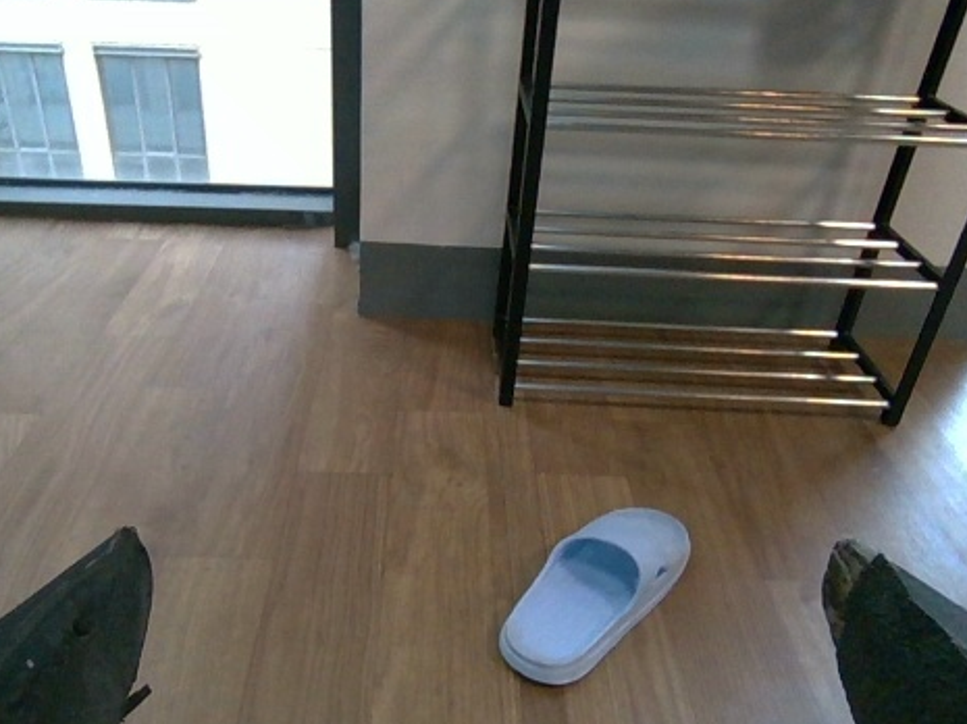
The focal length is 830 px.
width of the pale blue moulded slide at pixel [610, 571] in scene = 9.4 cm.
